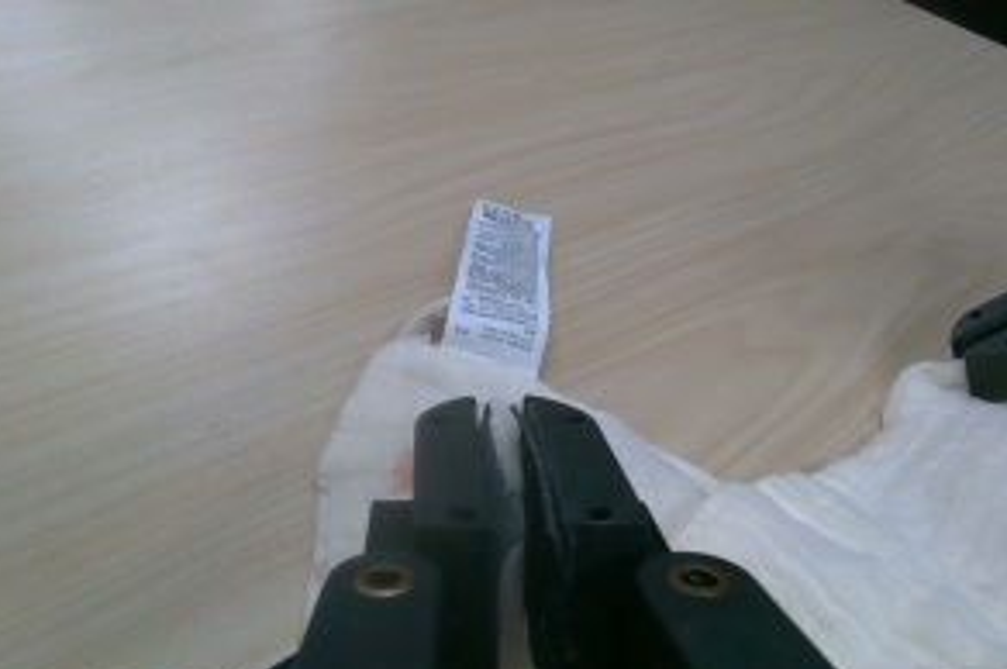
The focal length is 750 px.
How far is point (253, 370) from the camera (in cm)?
20.6
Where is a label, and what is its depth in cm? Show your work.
Position in the image: (501, 287)
Endpoints: (455, 276), (549, 298)
Size in the image = √((549 − 455)² + (298 − 276)²) = 97 px
True size ≈ 3.1 cm
Depth = focal length × true size / size in the image = 750 × 3.1 / 97 = 24.0 cm
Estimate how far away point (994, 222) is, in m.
0.34
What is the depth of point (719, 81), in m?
0.39
